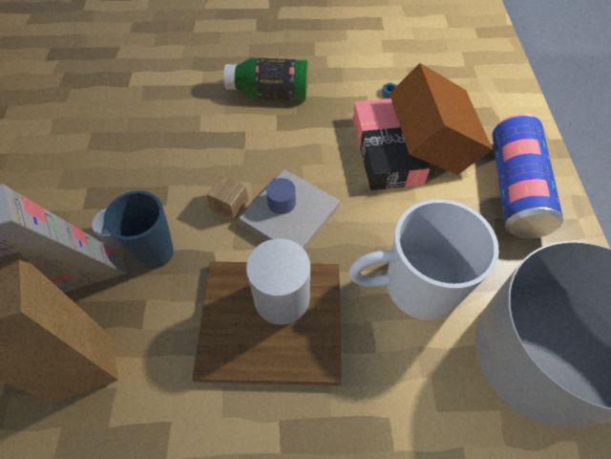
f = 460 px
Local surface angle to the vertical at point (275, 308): 0°
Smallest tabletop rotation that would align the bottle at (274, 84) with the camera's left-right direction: 4°
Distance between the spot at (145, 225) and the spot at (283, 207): 139 mm
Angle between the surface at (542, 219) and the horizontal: 89°
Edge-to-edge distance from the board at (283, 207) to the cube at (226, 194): 7 mm
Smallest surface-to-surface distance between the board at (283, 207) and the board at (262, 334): 8 mm
